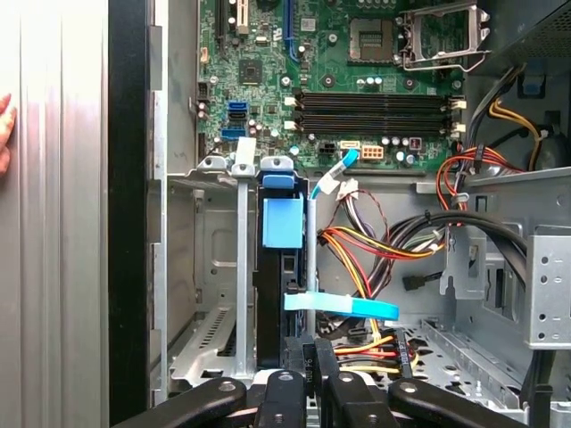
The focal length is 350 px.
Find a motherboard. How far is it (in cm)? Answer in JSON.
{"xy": [304, 76], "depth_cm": 32.2}
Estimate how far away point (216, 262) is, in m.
0.342
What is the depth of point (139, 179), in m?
0.169
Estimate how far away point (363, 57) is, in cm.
32.1
